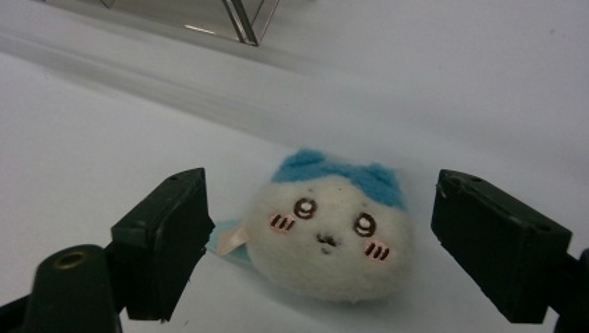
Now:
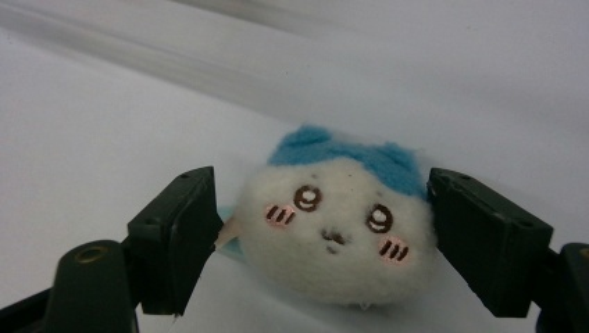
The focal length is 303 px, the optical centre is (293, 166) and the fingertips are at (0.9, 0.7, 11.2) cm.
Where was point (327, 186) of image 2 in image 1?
[321, 198]
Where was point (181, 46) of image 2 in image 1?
[194, 80]
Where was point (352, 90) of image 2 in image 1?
[343, 120]
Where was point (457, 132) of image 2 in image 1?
[432, 155]
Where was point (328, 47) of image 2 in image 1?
[323, 84]
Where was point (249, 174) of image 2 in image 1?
[255, 189]
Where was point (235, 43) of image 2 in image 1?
[242, 79]
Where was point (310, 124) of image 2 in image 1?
[307, 148]
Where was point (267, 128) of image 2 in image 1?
[270, 151]
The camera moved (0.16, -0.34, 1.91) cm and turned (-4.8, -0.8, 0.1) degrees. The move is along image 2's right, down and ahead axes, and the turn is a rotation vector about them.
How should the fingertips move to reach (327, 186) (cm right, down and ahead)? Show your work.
Match in image 1: (321, 198)
Lens distortion: small
Corrected for the turn = (321, 198) rotated by (4.8, 0.8, -0.1) degrees = (325, 172)
Parallax in y = 172 − 186 = -14 px
Pixels from centre = 172 − 166 = 6 px
Depth = (focal length × move down − pixels from centre × move ahead) / parallax = (303 × (-0.34) − 6 × 1.91) / (-14) = (-103.02 − 11.46) / (-14) = -114.48 / (-14) = 8.2 cm
Right of the camera = (x − centre x) × depth / focal length = (327 − 293) × 8.2 / 303 = 0.9 cm
Down from the camera = (y − centre y) × depth / focal length = (186 − 166) × 8.2 / 303 = 0.5 cm
Offset = (right, down, depth) − fingertips = (0.9, 0.5, 8.2) − (0.9, 0.7, 11.2) = (0.0, -0.2, -3.0) cm
Is that point where the fingertips would close? maybe
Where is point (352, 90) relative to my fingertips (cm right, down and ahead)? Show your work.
Match in image 1: (343, 120)
Lens distortion: small
Corrected for the turn = (343, 120) rotated by (4.8, 0.8, -0.1) degrees = (348, 93)
Parallax in x = 348 − 352 = -4 px, too small to triangulate
Depth ≈ 12.9 cm
Right of the camera = (x − centre x) × depth / focal length = (352 − 293) × 12.9 / 303 = 2.5 cm
Down from the camera = (y − centre y) × depth / focal length = (90 − 166) × 12.9 / 303 = -3.2 cm
Offset = (right, down, depth) − fingertips = (2.5, -3.2, 12.9) − (0.9, 0.7, 11.2) = (1.6, -3.9, 1.7) cm
Is that point where the fingertips would close? no
